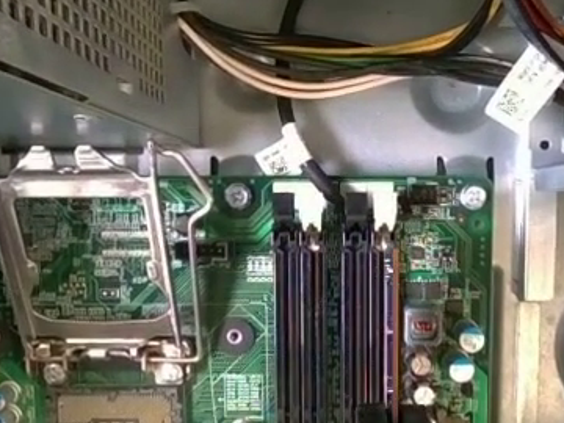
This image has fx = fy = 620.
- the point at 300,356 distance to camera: 187mm
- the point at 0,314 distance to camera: 199mm
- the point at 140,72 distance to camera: 145mm
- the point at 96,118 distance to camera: 129mm
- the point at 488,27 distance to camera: 181mm
